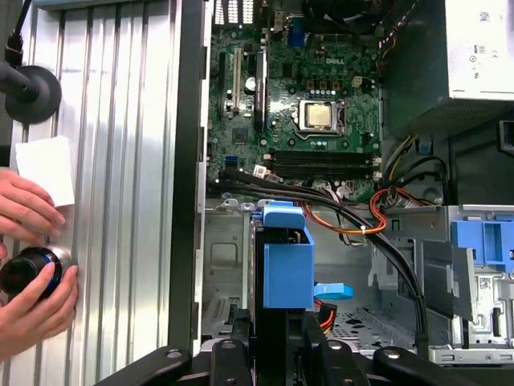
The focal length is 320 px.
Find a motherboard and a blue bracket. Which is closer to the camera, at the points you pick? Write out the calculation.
Motherboard: pixel (295, 92), depth ~ 44.4 cm
Blue bracket: pixel (491, 237), depth ~ 28.6 cm
Comparison: 28.6 < 44.4
Closer: blue bracket
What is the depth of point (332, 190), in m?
0.42
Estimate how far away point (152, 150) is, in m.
0.45
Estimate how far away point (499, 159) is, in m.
0.36
